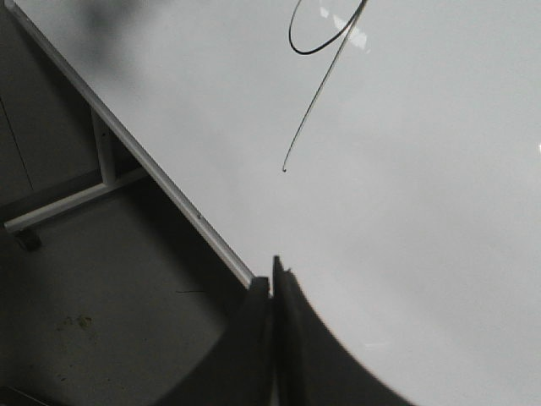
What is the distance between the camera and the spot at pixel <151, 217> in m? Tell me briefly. The depth of the spot at pixel <151, 217> is 1.32 m.
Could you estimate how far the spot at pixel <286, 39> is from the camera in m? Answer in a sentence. The distance between the lens and the spot at pixel <286, 39> is 0.43 m.
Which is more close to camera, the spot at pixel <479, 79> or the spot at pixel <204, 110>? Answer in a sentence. Comparing how far the spot at pixel <479, 79> and the spot at pixel <204, 110> are from the camera, the nearer is the spot at pixel <479, 79>.
